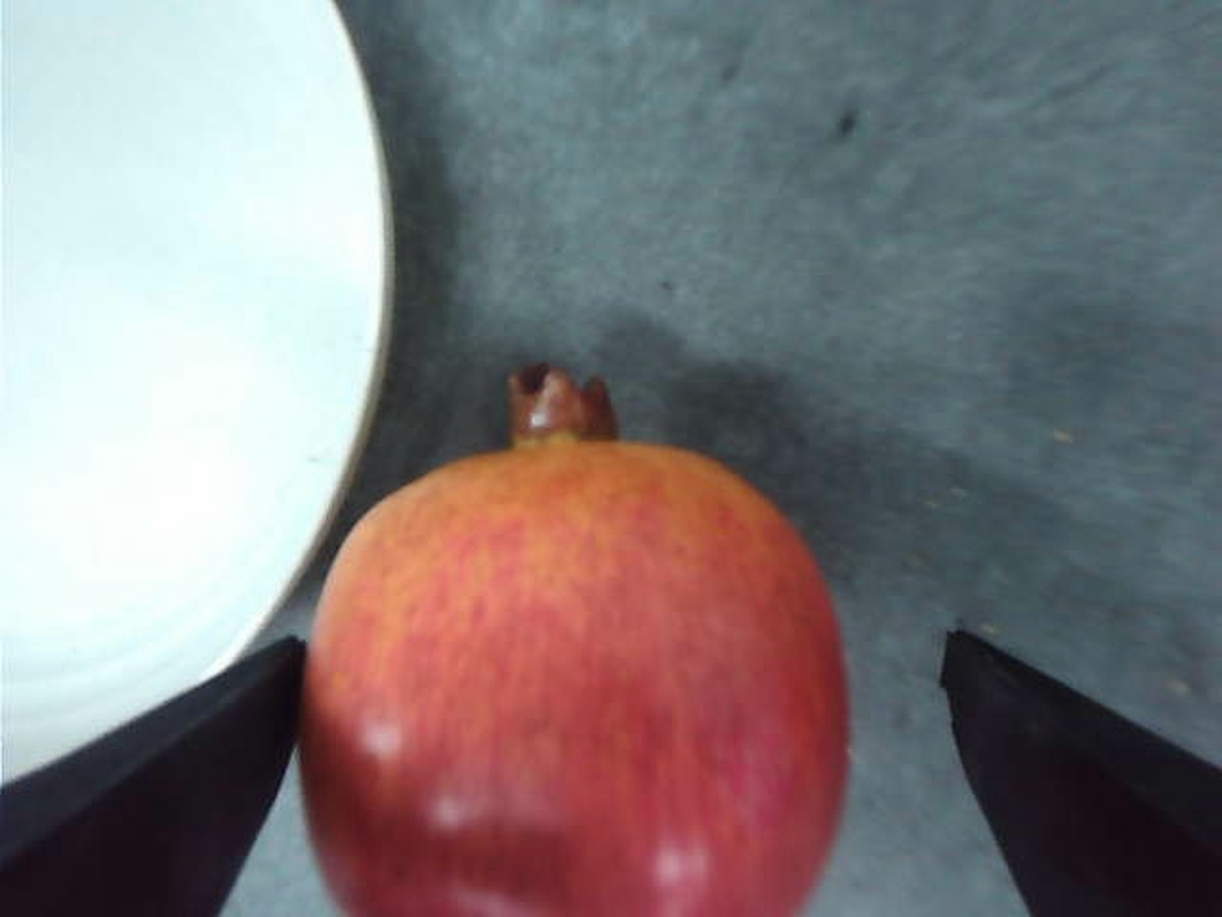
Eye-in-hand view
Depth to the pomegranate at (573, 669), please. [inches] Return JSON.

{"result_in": 3.6}

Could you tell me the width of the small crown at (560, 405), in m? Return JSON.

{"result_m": 0.014}

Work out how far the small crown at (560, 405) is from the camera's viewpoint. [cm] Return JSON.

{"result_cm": 11.9}

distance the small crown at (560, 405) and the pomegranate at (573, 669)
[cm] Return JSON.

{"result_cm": 4.0}

